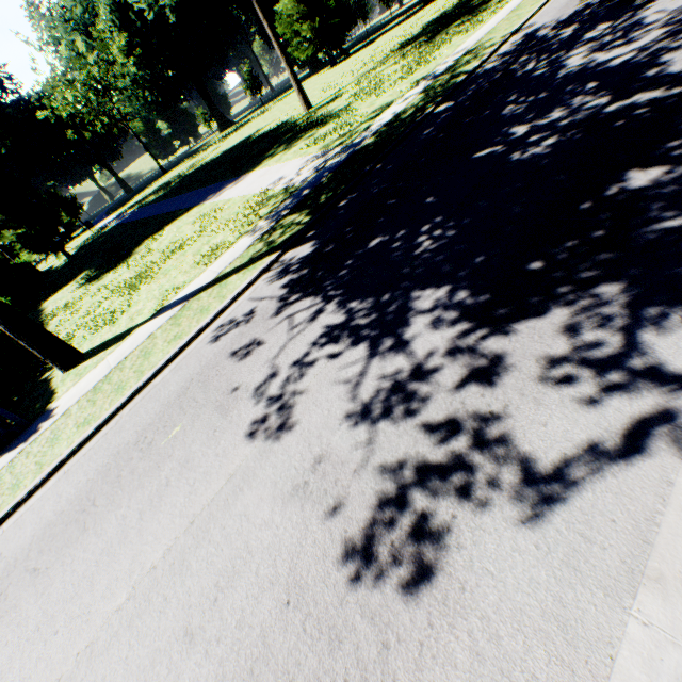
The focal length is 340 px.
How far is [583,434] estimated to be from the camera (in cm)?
311

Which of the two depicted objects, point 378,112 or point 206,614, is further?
point 378,112

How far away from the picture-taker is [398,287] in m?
5.93

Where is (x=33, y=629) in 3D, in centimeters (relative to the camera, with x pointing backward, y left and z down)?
(-451, 407, 381)

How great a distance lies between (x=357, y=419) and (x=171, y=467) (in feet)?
10.8

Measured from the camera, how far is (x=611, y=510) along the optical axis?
8.77 ft

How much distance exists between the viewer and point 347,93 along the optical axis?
81.1 ft

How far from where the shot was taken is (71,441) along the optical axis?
743 centimetres

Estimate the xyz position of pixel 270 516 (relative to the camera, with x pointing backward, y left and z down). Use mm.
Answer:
(-4016, 834, 2064)

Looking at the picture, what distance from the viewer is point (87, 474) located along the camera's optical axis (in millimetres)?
6461

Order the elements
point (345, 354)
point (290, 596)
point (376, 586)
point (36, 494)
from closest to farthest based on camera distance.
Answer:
point (376, 586) → point (290, 596) → point (345, 354) → point (36, 494)

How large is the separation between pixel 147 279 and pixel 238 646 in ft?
48.0

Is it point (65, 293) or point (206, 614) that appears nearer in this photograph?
point (206, 614)

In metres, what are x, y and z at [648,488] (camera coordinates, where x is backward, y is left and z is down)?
(-2.66, -2.40, 1.15)

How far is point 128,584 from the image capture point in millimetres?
4285

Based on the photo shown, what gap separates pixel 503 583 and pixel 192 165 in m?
55.2

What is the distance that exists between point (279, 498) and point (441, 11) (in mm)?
45910

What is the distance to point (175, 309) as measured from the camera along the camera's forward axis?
33.3 ft

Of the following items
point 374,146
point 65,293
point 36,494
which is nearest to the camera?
point 36,494

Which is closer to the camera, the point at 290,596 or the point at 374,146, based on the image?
the point at 290,596

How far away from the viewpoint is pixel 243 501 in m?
4.34

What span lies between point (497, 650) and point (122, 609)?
421cm

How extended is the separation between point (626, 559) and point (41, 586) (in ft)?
23.7
